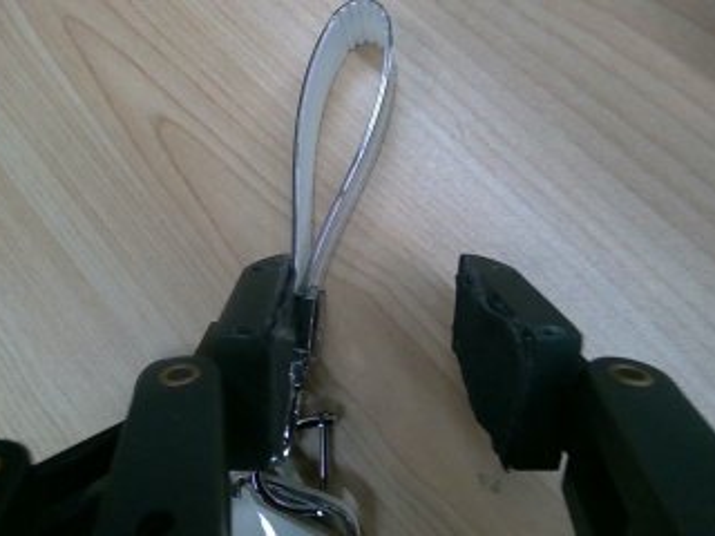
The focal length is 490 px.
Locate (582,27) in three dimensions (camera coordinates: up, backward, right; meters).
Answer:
(0.063, -0.129, 0.059)

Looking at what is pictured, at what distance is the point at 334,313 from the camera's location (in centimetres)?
12.8

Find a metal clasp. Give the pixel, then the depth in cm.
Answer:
[304,436], 12.4 cm

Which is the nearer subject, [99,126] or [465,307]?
[465,307]

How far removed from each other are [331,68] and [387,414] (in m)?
0.093

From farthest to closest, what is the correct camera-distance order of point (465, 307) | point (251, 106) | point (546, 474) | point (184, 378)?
point (251, 106) > point (546, 474) > point (465, 307) > point (184, 378)

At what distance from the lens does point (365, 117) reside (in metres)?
0.133

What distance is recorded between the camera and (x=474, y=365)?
0.089 meters

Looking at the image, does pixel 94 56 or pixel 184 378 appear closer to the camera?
pixel 184 378

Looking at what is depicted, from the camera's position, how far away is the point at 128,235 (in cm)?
13.8

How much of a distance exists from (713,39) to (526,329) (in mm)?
105

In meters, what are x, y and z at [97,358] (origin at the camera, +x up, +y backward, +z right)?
(-0.026, -0.134, -0.074)

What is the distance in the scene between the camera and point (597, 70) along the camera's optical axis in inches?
4.99

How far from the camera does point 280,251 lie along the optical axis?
13.2cm

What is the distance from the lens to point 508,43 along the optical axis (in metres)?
0.131

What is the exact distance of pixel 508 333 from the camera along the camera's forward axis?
0.075m

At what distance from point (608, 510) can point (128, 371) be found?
0.119 meters

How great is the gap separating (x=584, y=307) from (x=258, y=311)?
0.270 ft
